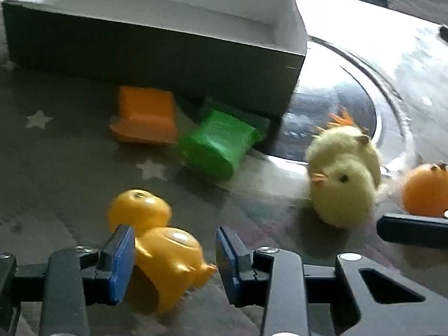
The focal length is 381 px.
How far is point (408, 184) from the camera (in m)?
0.255
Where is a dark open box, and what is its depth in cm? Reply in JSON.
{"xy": [157, 38], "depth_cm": 30.3}
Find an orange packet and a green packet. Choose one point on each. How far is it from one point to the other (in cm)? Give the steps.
Orange packet: at (145, 115), depth ≈ 28.6 cm
Green packet: at (216, 143), depth ≈ 26.2 cm
Difference in the image plane ≈ 5.5 cm
Depth difference = 28.6 - 26.2 = 2.4 cm
Distance = sqrt(difference in the image plane^2 + depth difference^2) = sqrt(5.5^2 + 2.4^2) = 6.0 cm
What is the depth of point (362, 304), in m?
0.068
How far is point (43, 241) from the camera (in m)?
0.224
